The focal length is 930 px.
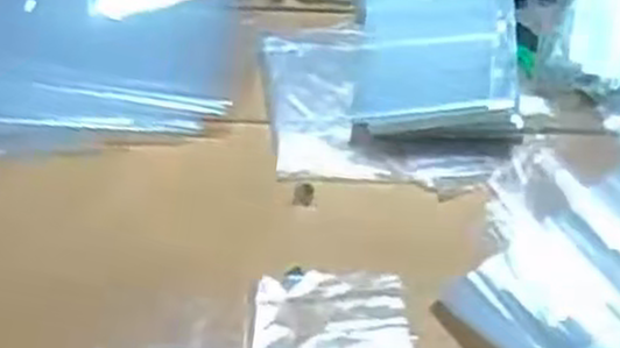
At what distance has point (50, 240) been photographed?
636 millimetres

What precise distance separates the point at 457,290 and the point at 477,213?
6.1 centimetres

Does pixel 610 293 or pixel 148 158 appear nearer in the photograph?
pixel 610 293

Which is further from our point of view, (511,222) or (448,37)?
(448,37)

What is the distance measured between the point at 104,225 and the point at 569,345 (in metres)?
0.32

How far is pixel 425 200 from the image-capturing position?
651mm

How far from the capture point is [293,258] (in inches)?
25.02

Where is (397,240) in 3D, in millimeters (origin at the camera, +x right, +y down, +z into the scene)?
(60, 45, 635)

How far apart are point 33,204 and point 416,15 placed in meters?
0.32

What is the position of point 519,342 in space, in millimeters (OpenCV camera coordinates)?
(132, 107, 581)

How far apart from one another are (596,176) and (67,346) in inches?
14.56

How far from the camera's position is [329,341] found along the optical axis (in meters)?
0.59

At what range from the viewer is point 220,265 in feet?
2.09

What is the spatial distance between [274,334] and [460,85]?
227 mm

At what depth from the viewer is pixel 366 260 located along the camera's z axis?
2.064 ft

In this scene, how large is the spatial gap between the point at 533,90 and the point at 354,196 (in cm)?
17.5

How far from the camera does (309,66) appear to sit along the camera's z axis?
2.352 ft

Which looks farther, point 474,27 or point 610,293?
point 474,27

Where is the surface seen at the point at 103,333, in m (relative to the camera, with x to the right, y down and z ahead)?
(-0.129, 0.101, 0.618)

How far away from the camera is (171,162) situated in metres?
0.67

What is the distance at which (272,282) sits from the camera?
62.1cm
